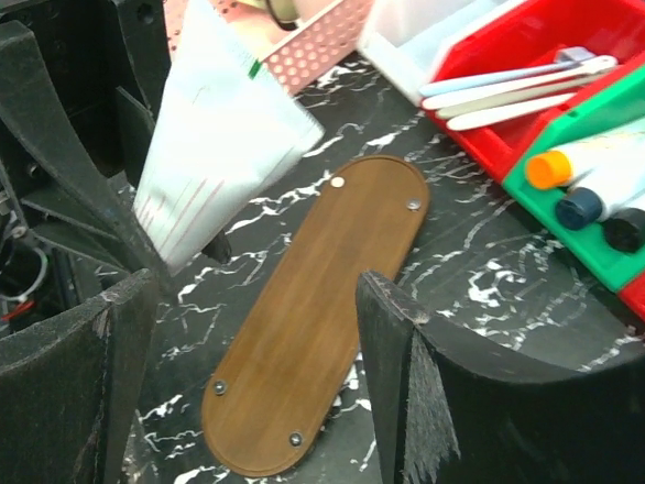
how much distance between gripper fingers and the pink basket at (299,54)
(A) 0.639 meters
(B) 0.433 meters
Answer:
(B) 0.433 meters
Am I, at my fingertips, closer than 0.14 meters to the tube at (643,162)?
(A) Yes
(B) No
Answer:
(B) No
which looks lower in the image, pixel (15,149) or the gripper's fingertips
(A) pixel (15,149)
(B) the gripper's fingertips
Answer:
(B) the gripper's fingertips
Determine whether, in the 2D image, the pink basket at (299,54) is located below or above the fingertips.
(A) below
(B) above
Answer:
(B) above
